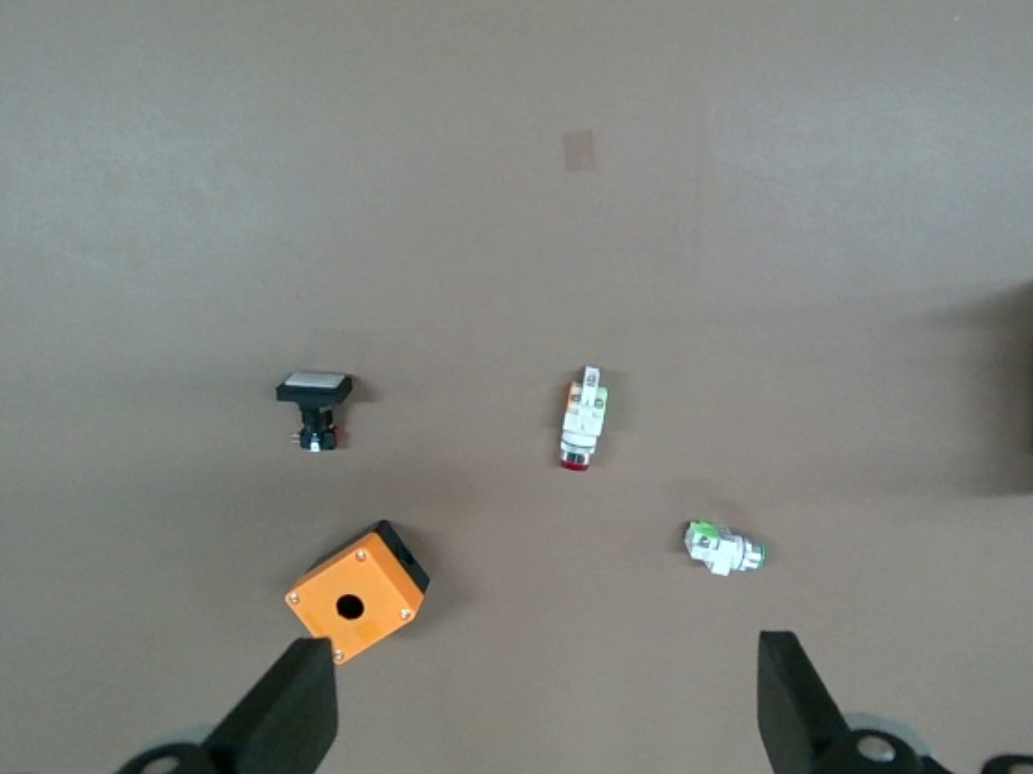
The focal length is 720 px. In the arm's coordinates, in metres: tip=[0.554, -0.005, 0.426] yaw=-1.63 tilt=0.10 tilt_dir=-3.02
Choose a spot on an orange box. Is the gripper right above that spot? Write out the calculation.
Orange box: pixel (360, 595)
Where the gripper would land: (574, 358)
Gap right in the picture ~ -0.169 m
Gap up in the picture ~ -0.169 m
Picture right, in the arm's axes = (cos(yaw), sin(yaw)) = (cos(-1.63), sin(-1.63)) = (-0.059, -0.998)
Picture up, in the arm's axes = (-sin(yaw), cos(yaw)) = (0.998, -0.059)
Move = gap right * picture right + gap up * picture up = -0.169 * (-0.059, -0.998) + (-0.169) * (0.998, -0.059) = (-0.159, 0.179) m
New position = tip + move = (0.554, -0.005) + (-0.159, 0.179) = (0.395, 0.174) m
Length of the move = sqrt((-0.159)**2 + 0.179**2) = 0.239 m
Lined up (within 0.02 m)? 0.239 >= 0.02, so no
